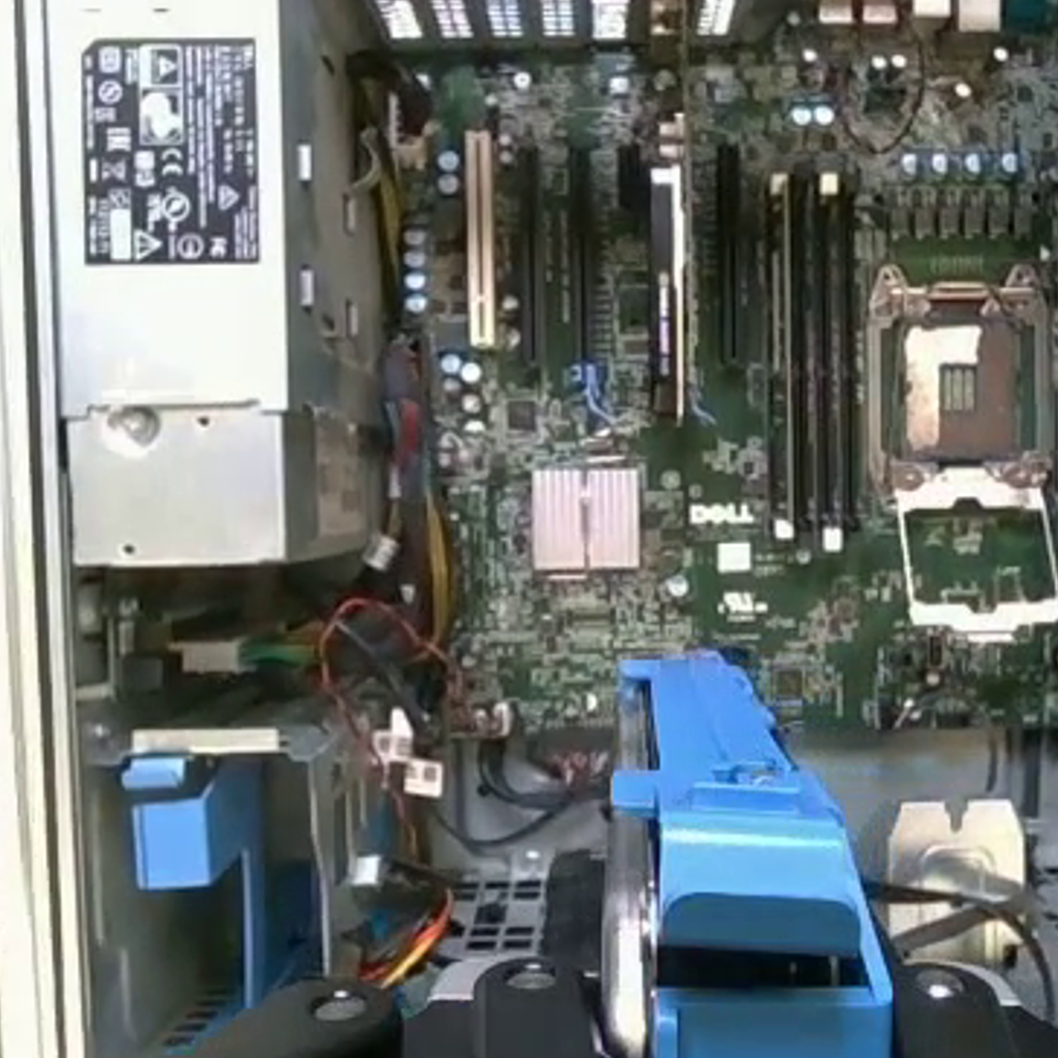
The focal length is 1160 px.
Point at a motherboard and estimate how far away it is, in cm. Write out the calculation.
Location: (792, 318)
Opposite edges: (778, 34), (803, 728)
Size in the image = √((803 − 778)² + (728 − 34)²) = 694 px
Physical size ≈ 29.6 cm
Depth = focal length × physical size ÷ size in the image = 1160 × 29.6 ÷ 694 = 49.5 cm
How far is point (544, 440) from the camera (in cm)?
49.1
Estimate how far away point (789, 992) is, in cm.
10.0
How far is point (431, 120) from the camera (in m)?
0.481
